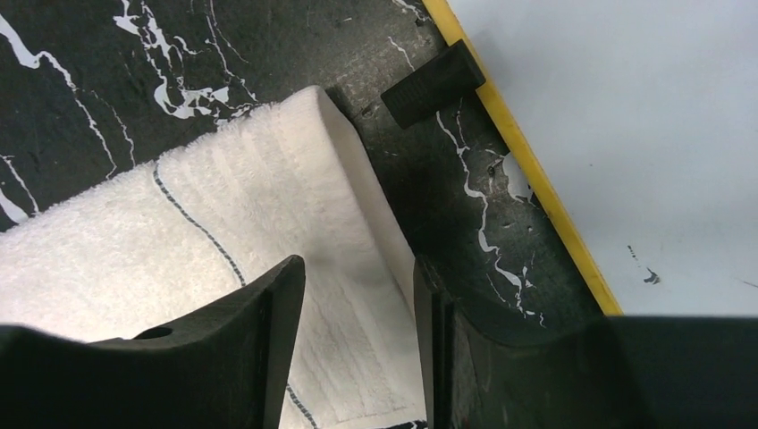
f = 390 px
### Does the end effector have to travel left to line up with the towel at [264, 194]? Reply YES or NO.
YES.

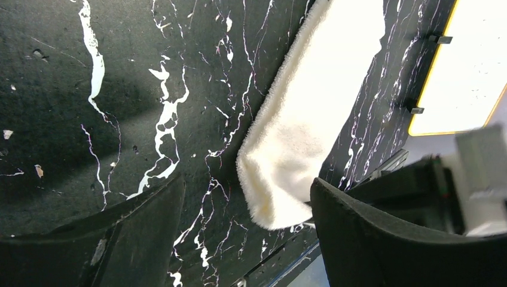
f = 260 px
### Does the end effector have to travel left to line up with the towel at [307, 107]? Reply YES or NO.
NO.

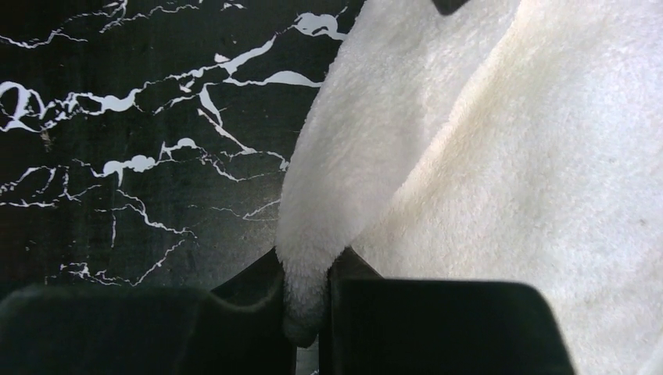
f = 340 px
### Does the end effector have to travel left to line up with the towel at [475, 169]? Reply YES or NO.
NO.

